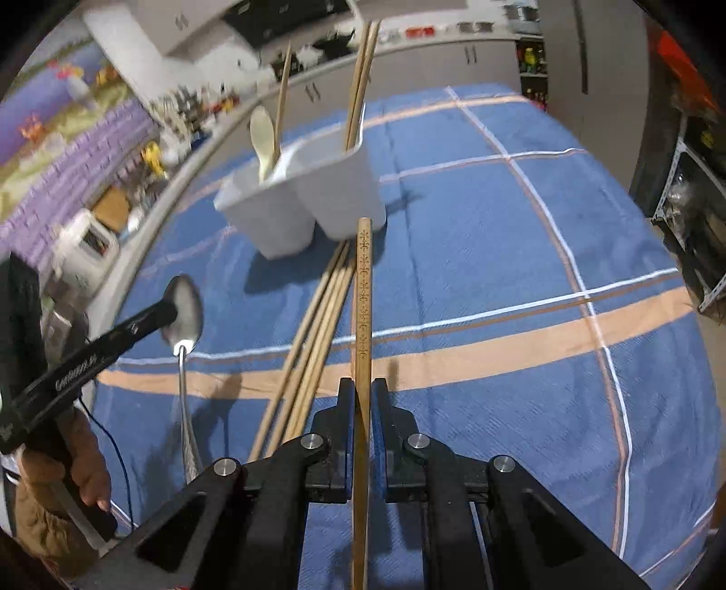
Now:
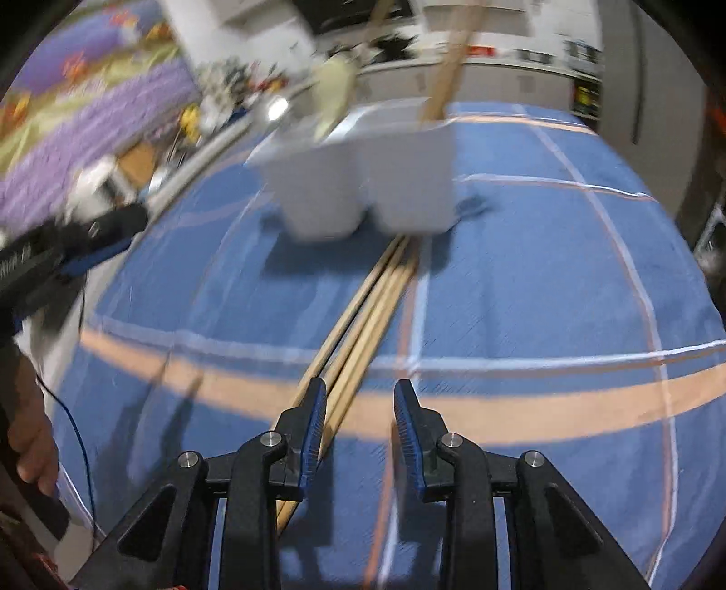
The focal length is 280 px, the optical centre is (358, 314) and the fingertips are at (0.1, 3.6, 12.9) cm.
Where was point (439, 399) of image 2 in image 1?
[385, 360]
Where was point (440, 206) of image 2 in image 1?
[369, 213]
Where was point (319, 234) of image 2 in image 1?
[282, 252]
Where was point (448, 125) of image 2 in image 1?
[362, 146]
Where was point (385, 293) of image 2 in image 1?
[335, 289]
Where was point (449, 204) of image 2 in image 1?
[378, 209]
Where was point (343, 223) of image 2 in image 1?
[299, 239]
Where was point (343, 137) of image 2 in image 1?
[282, 177]
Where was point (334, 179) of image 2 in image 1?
[283, 209]
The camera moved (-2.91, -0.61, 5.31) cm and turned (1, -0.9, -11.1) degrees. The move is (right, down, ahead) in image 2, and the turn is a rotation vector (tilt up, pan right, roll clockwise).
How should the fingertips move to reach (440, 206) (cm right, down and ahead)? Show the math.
Match in image 1: (369, 213)
Lens distortion: too large to triangulate
Depth by eye ~ 18.7 cm
Right of the camera ~ 6.0 cm
Down from the camera ~ -7.9 cm
Offset = (right, down, depth) - fingertips = (6.0, -7.9, 18.7) - (0.1, 3.6, 12.9) = (5.9, -11.5, 5.8) cm
If I closed now, would that point be between the fingertips? no
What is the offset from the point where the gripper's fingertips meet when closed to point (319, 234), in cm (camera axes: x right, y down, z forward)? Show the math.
Match in image 1: (282, 252)
Lens distortion: too large to triangulate
Depth by eye ~ 23.5 cm
Right of the camera ~ -3.4 cm
Down from the camera ~ -6.9 cm
Offset = (right, down, depth) - fingertips = (-3.4, -6.9, 23.5) - (0.1, 3.6, 12.9) = (-3.5, -10.5, 10.6) cm
If I closed now, would that point be between the fingertips? no
